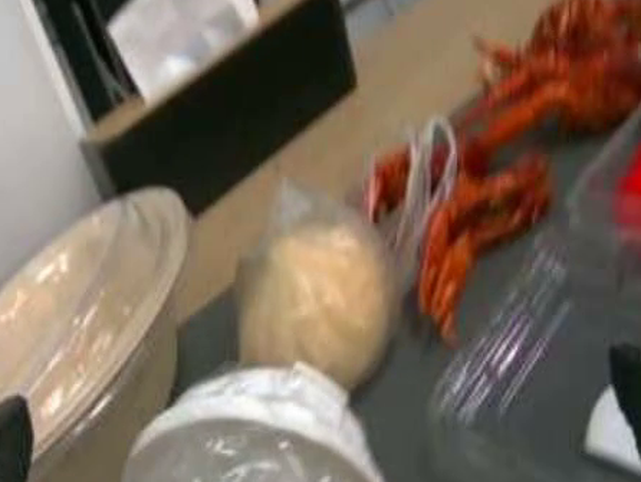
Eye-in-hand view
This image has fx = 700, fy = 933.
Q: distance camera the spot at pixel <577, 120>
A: 15.8 in
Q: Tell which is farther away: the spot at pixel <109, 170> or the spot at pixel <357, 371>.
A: The spot at pixel <109, 170>
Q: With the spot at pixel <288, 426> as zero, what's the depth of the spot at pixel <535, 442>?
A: 2.8 in
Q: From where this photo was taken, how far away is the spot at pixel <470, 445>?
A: 10.6 in
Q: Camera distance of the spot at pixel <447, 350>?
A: 12.7 in
